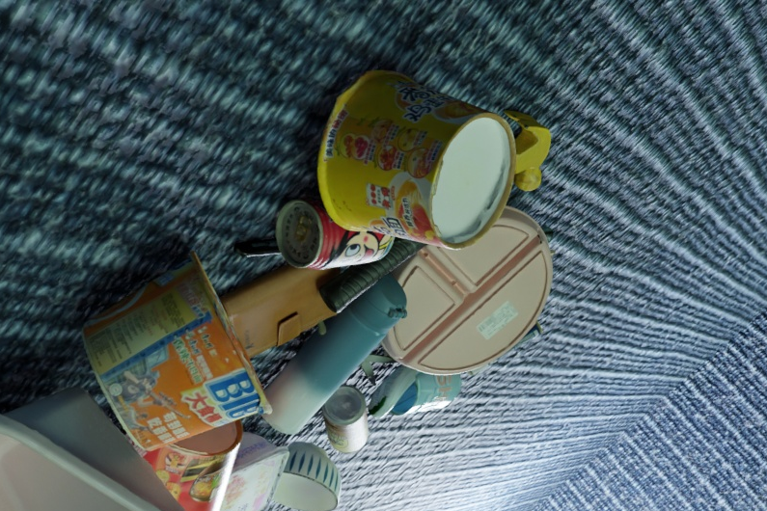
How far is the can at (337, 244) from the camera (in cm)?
79.9
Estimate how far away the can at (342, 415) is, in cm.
119.4
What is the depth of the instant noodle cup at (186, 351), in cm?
74.2
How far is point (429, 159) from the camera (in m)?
0.660
